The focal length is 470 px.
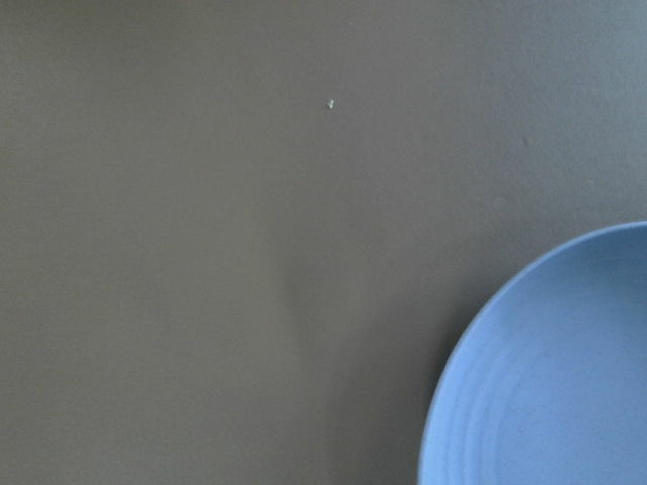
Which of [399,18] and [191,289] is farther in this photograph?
[399,18]

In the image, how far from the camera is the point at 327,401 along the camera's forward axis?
0.22 m

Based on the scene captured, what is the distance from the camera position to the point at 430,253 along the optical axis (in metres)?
0.23

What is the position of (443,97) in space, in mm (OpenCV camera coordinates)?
(60, -74, 235)

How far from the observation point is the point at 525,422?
0.22 meters

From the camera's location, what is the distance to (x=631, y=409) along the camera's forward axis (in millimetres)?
228

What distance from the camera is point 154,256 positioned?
215mm

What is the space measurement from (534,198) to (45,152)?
234 mm

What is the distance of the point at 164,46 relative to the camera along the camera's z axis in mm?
223

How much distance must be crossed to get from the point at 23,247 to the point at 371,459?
0.605 ft

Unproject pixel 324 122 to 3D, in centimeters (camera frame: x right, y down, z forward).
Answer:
(0.0, -5.9, 22.8)

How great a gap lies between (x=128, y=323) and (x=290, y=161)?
10.5 centimetres

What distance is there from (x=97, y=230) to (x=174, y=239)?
0.112 feet

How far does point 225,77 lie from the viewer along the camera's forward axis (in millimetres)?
225

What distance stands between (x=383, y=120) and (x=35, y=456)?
0.22m

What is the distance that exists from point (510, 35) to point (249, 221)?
0.16 m

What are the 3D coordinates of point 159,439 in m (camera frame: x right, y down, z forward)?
(-0.073, 0.086, 0.209)

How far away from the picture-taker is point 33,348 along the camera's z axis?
206 mm

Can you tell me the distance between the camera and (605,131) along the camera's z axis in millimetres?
242

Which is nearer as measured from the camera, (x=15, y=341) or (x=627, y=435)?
(x=15, y=341)

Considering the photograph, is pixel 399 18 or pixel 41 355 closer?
pixel 41 355
